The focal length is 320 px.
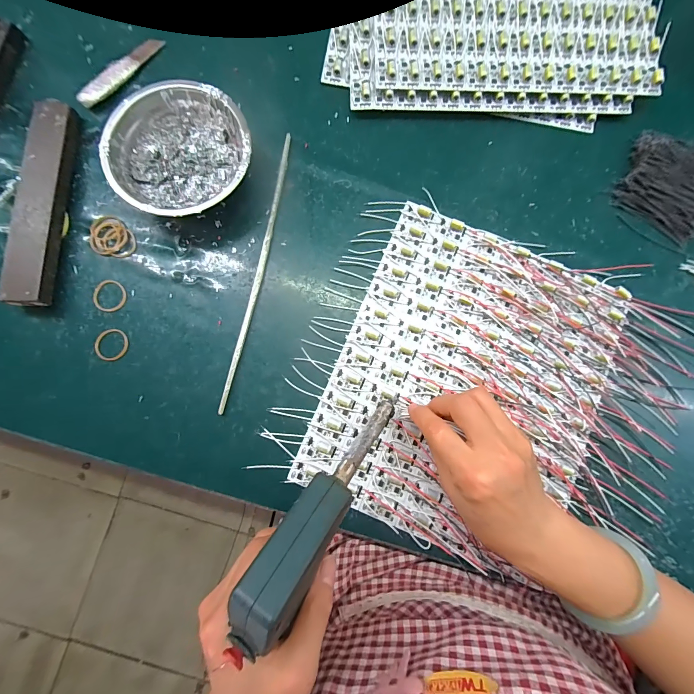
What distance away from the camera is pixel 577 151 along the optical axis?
13.23 inches

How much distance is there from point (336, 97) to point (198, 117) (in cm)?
13.9

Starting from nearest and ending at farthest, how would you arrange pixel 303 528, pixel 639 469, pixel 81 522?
pixel 303 528 → pixel 639 469 → pixel 81 522

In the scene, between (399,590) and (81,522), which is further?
(81,522)

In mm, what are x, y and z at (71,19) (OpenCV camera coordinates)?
(-287, -341, 334)

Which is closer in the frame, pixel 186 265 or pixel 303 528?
pixel 303 528

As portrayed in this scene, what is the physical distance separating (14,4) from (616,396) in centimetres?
72.2

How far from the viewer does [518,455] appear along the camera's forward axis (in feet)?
0.708

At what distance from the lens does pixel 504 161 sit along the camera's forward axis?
33.3 centimetres

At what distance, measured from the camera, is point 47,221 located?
29.2 centimetres

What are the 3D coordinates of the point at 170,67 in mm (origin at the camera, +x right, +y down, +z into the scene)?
(-183, -290, 333)

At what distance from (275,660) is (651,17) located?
63.9 cm

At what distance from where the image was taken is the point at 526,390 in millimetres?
299

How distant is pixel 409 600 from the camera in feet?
1.006

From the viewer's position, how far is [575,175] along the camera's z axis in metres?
0.334

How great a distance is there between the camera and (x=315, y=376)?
0.298m

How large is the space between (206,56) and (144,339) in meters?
0.299

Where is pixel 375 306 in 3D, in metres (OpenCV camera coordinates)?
(0.027, -0.039, 0.309)

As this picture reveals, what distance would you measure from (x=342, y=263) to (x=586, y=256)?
0.248m

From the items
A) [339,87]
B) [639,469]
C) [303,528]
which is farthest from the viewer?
[339,87]

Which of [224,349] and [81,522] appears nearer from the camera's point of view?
[224,349]

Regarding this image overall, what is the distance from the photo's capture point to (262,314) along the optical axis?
0.306m

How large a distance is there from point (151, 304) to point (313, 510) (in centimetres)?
24.4
